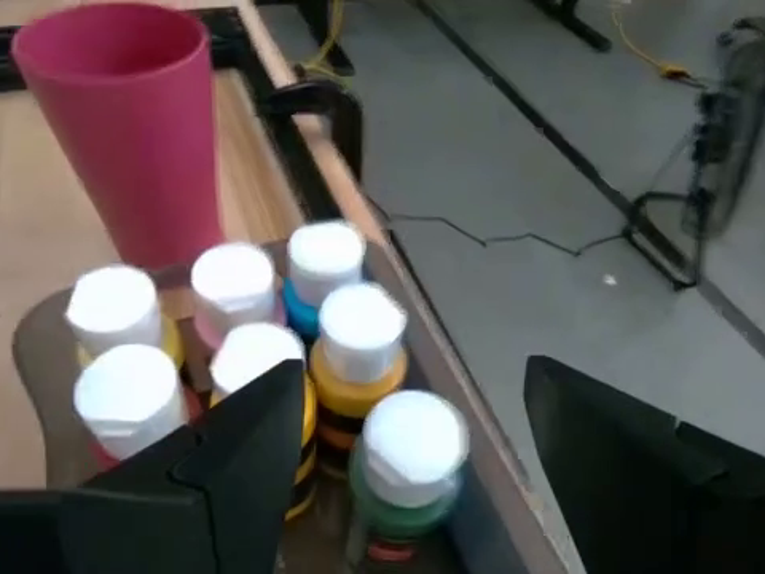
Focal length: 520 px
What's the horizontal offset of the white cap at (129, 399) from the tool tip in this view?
7.9 centimeters left.
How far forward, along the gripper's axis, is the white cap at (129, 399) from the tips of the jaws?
2.6 centimeters more.
